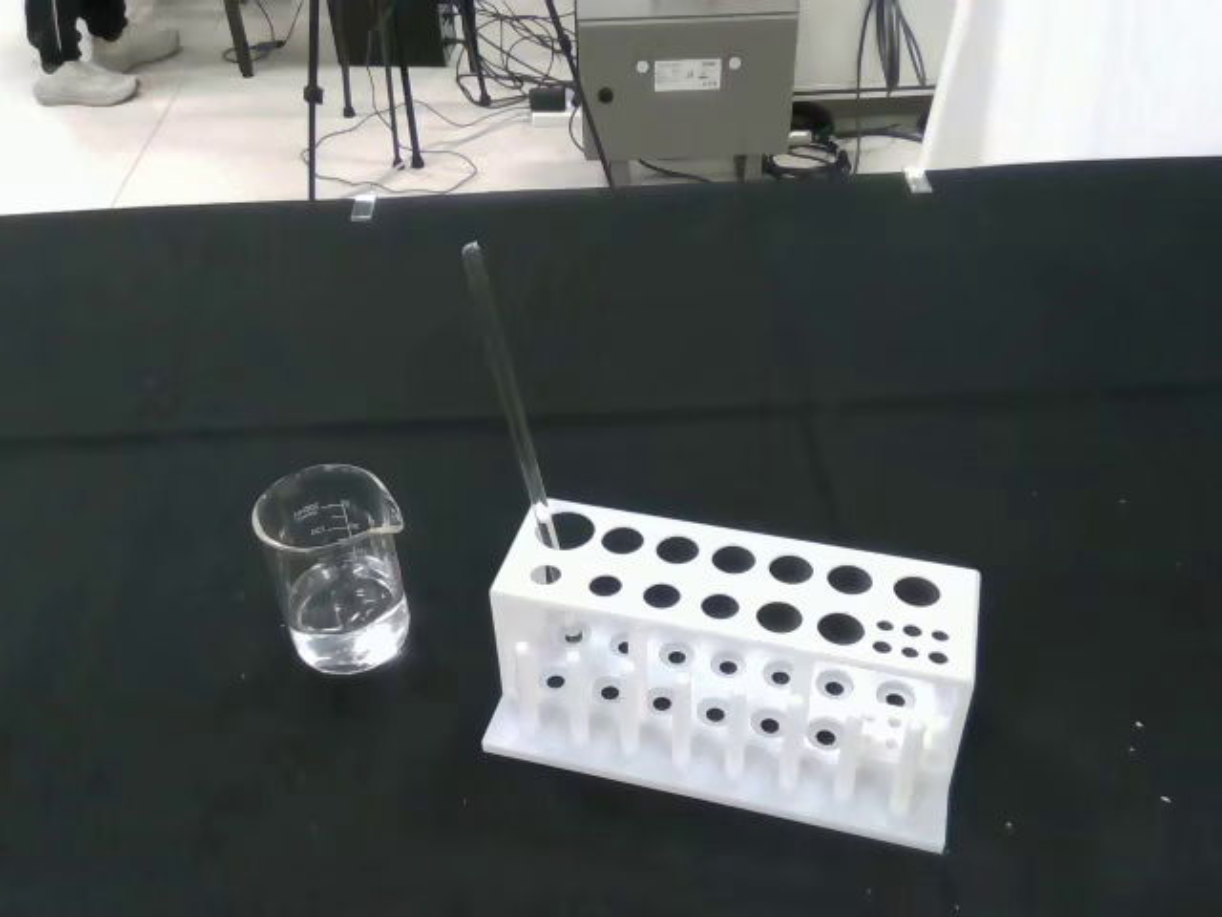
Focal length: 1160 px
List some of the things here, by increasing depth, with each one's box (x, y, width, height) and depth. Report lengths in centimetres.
glass stirring rod: [462, 243, 97, 305], 53.8 cm
white test tube rack: [483, 501, 497, 351], 55.7 cm
glass beaker: [252, 464, 159, 210], 64.9 cm
gray metal box: [577, 0, 221, 160], 246.6 cm
black cable: [764, 139, 88, 41], 276.9 cm
white shoe: [34, 61, 103, 46], 303.5 cm
white shoe: [92, 23, 87, 50], 322.8 cm

